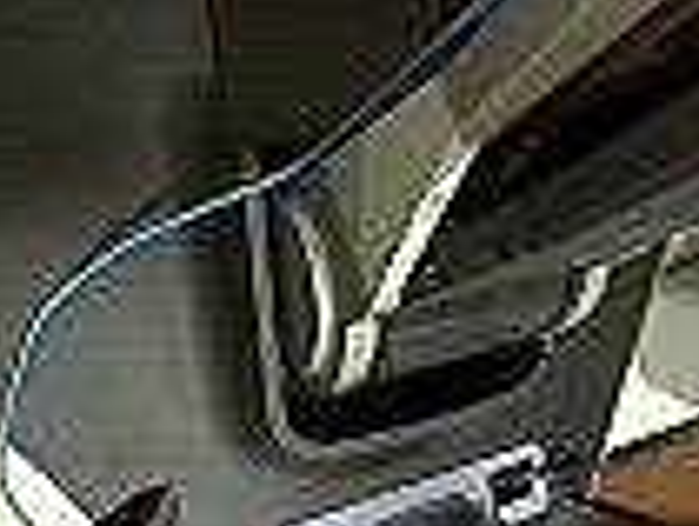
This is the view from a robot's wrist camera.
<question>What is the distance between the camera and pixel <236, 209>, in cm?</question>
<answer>34.0</answer>
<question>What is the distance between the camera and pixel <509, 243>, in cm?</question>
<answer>22.1</answer>
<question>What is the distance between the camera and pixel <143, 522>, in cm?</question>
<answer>10.1</answer>
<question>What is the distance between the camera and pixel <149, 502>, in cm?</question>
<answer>10.9</answer>
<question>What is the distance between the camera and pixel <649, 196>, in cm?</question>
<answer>17.7</answer>
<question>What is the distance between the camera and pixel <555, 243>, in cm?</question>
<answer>20.6</answer>
